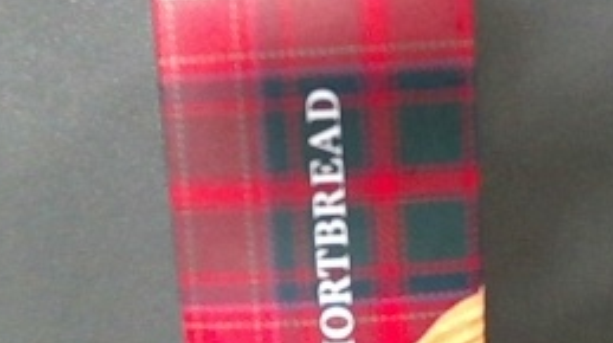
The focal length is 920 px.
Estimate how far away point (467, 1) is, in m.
0.119
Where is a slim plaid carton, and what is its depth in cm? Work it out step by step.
Location: (313, 24)
Edge pixels: (182, 322), (482, 304)
Apparent span = √((482 - 182)² + (322 - 304)²) = 301 px
Physical span ≈ 4.1 cm
Depth = focal length · physical span / apparent span = 920 · 4.1 / 301 = 12.5 cm
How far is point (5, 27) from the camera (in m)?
0.211
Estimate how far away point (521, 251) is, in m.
0.219
